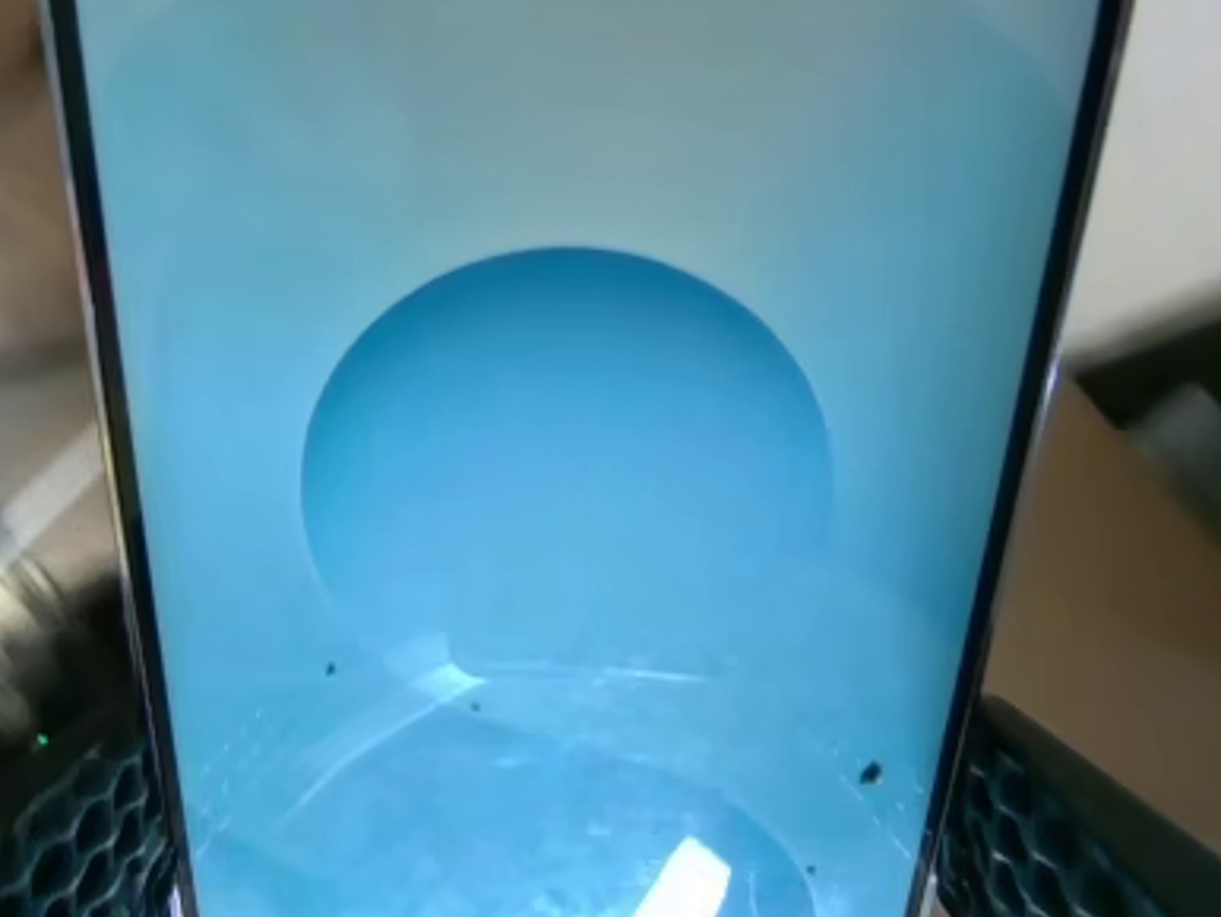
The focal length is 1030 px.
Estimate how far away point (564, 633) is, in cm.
8.4
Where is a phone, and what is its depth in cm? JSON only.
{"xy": [586, 124], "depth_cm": 6.8}
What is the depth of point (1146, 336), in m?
0.820
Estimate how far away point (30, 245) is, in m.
0.414
